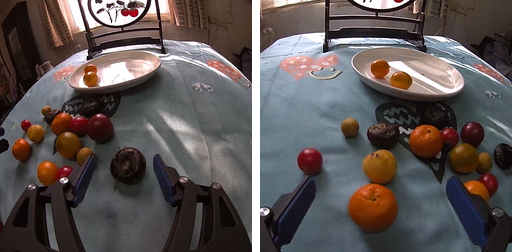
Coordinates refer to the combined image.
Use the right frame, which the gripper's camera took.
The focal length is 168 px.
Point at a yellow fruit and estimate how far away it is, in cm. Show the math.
Pixel: (379, 166)
Edge pixels: (373, 152), (388, 183)
Span in pixels = √((388 − 373)² + (183 − 152)²) = 34 px
True span ≈ 3.7 cm
Depth = focal length × true span / span in pixels = 168 × 3.7 / 34 = 18.3 cm
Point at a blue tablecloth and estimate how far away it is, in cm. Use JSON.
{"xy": [271, 109], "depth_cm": 24.7}
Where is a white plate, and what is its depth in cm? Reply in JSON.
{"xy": [451, 85], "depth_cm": 35.8}
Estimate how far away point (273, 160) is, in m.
0.185
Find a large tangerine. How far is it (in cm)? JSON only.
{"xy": [373, 207], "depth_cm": 13.0}
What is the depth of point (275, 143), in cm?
20.3
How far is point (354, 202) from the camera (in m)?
0.134
